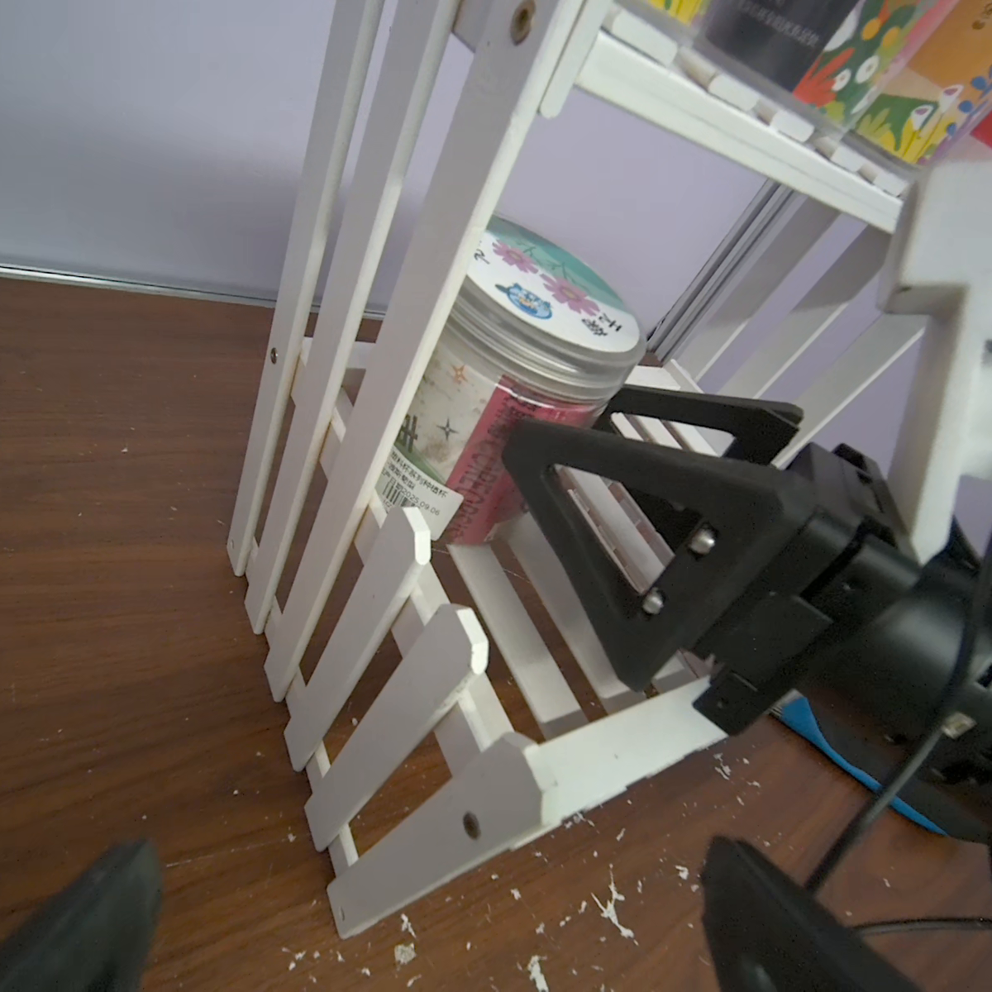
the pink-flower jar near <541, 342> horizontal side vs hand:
Right.
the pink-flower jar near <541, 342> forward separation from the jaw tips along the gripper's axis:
4.5 inches.
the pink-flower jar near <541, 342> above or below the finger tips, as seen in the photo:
Above.
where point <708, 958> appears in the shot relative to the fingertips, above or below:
Below.
